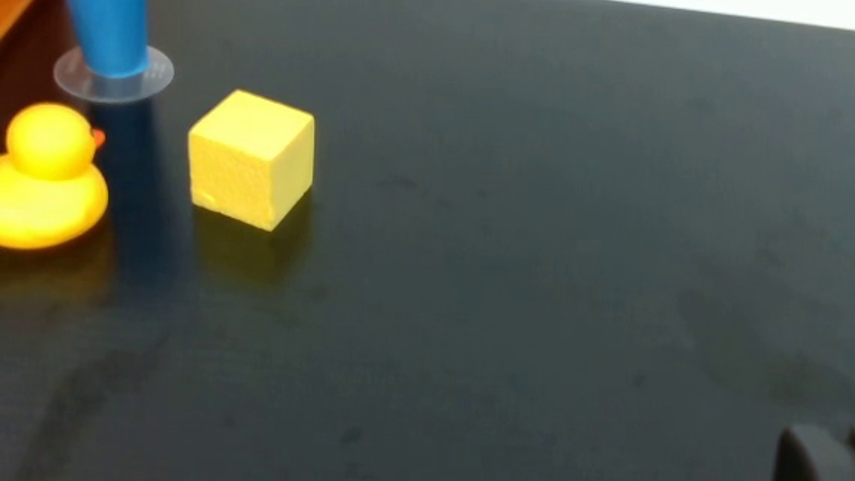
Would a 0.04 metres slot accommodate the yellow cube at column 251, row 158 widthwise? No
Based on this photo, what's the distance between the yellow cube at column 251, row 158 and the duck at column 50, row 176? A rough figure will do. Approx. 0.08 metres
